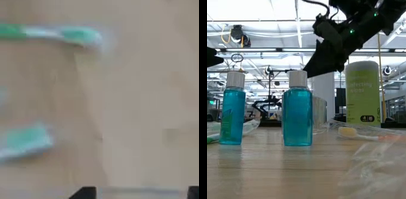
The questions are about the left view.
The spot at pixel [45, 62] — depth? Answer in centimeters. 31.8 centimetres
From this vantage point, how far off is the spot at pixel [153, 142]? Answer in centimeters. 26.9 centimetres
What's the straight distance from the spot at pixel [64, 137] over to the spot at pixel [153, 142]? Answer in centimeters. 6.3 centimetres
What's the 3D distance the spot at pixel [45, 62] to the spot at pixel [25, 65]? Answer in centimeters. 1.7 centimetres
How much farther away does the spot at pixel [25, 65] sit than the spot at pixel [125, 159]? Answer in centimeters. 5.6 centimetres
Of the spot at pixel [64, 137] and the spot at pixel [32, 37], which one is farther from the camera? The spot at pixel [32, 37]
